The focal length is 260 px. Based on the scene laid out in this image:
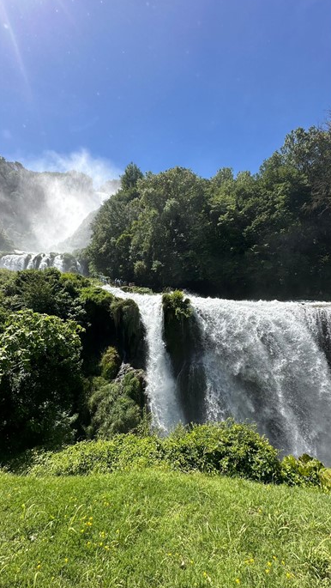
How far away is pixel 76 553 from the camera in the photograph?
9.66ft

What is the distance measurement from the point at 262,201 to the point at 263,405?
18.9 m

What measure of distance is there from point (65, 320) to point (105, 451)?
7581mm

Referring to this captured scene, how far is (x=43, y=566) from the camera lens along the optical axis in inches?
109

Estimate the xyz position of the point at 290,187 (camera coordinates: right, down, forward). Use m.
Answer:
(11.37, -9.72, 23.42)

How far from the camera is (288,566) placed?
2684 millimetres

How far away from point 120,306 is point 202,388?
217 inches

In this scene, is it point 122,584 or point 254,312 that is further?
point 254,312

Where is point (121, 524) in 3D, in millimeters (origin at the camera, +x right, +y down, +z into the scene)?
(-577, 2987, 3365)

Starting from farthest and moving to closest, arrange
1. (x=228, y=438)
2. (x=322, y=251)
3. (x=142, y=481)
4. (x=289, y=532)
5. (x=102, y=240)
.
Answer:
(x=102, y=240) → (x=322, y=251) → (x=228, y=438) → (x=142, y=481) → (x=289, y=532)

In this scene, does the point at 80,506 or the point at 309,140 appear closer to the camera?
the point at 80,506

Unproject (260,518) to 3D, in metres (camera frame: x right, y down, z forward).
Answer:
(1.25, 2.96, 3.41)

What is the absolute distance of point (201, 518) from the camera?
137 inches

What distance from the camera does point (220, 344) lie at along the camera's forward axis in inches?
487

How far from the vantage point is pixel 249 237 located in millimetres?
23161

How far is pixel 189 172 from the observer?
26.9 metres

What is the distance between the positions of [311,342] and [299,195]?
17153 mm

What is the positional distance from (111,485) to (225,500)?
1.86m

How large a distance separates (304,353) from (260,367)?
7.00ft

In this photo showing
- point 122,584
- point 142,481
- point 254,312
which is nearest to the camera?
point 122,584

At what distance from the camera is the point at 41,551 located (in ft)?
9.69

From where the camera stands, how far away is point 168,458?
5470mm

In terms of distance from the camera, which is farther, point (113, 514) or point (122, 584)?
point (113, 514)
